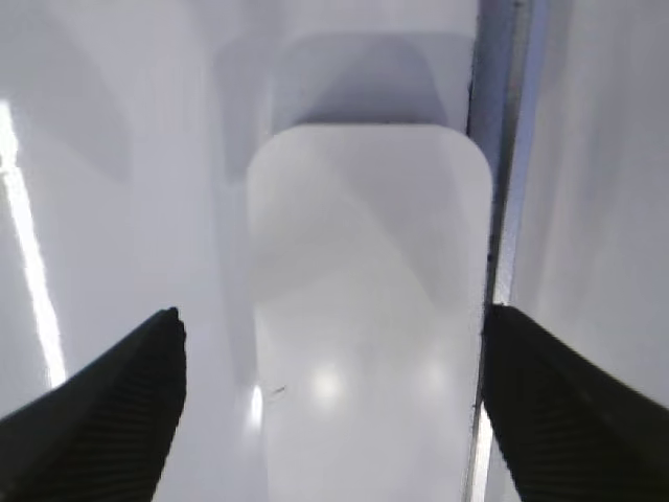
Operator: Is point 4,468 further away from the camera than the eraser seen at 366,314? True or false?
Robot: False.
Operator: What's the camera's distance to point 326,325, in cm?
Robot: Approx. 16 cm.
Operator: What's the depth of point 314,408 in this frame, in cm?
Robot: Approx. 18 cm.
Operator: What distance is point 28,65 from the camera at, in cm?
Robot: Approx. 16 cm.
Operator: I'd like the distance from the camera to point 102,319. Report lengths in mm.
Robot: Approx. 193 mm.
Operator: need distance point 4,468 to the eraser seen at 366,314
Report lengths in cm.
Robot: Approx. 11 cm.
